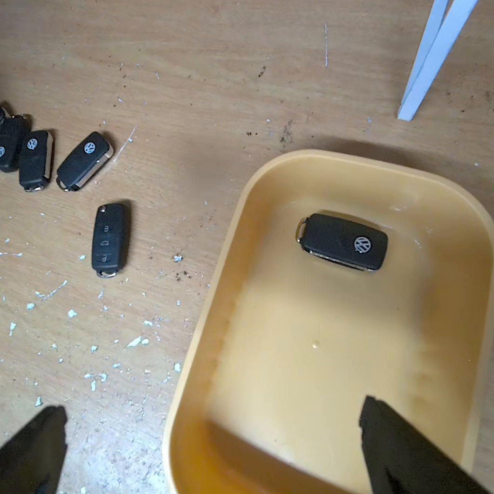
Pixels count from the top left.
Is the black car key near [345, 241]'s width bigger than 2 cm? Yes.
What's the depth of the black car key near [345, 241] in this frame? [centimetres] 25.3 cm.
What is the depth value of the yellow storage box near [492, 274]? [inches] 7.5 in.
